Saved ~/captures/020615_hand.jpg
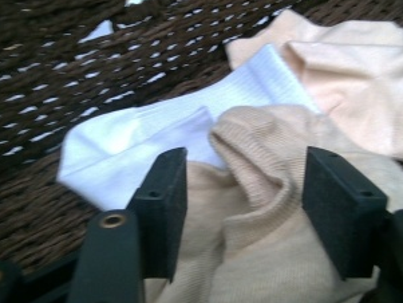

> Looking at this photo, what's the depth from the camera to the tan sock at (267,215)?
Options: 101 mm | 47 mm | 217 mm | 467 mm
101 mm
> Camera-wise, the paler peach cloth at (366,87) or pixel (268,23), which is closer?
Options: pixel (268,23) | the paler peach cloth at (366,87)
the paler peach cloth at (366,87)
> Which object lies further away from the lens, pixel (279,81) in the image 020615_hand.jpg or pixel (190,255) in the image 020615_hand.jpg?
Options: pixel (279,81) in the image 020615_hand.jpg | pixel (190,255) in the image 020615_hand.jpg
pixel (279,81) in the image 020615_hand.jpg
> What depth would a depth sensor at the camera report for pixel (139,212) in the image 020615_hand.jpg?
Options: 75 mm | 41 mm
75 mm
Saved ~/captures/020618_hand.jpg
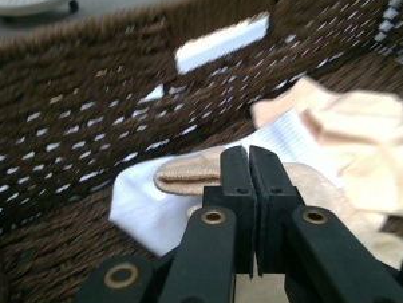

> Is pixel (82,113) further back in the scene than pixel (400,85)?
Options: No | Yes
No
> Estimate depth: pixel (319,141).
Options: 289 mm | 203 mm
203 mm
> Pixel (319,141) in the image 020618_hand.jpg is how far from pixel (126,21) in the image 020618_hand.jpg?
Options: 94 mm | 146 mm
146 mm
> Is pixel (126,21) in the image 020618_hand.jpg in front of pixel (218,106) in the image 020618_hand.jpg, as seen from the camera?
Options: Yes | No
Yes
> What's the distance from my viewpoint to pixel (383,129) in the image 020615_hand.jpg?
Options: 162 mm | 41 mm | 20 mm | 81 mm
162 mm
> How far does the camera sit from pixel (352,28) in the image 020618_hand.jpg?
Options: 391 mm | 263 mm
263 mm
